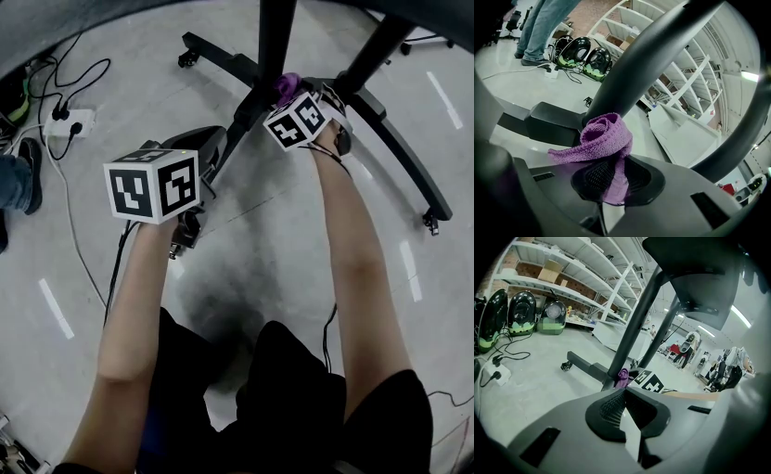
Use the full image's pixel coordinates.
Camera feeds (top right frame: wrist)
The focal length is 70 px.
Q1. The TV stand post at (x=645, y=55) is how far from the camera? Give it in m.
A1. 0.047 meters.

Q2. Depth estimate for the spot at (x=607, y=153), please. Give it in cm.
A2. 8.3 centimeters.

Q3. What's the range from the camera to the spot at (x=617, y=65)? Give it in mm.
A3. 62 millimeters.

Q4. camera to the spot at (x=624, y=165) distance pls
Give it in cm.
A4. 9.6 centimeters.

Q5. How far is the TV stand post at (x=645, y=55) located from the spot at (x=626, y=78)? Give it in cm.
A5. 2.8 centimeters.

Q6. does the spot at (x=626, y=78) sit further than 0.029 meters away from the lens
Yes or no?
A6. Yes.

